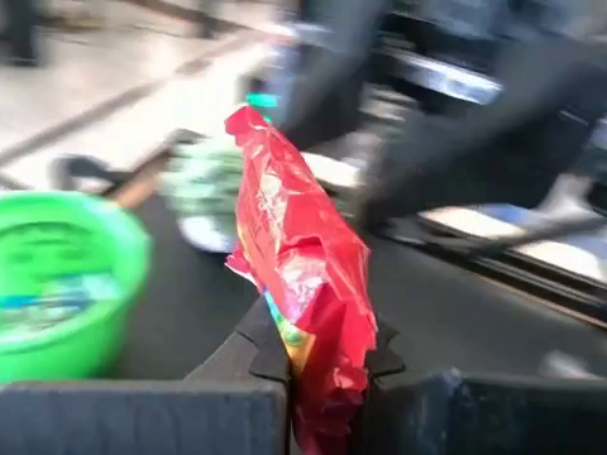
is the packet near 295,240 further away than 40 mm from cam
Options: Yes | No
Yes
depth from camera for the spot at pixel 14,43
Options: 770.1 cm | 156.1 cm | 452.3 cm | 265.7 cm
265.7 cm
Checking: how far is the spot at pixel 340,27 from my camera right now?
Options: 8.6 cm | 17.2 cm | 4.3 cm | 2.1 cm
17.2 cm
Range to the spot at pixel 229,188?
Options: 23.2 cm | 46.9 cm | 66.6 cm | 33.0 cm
46.9 cm
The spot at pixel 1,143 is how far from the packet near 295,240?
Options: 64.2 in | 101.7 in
101.7 in
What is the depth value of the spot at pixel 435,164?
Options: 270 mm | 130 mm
130 mm
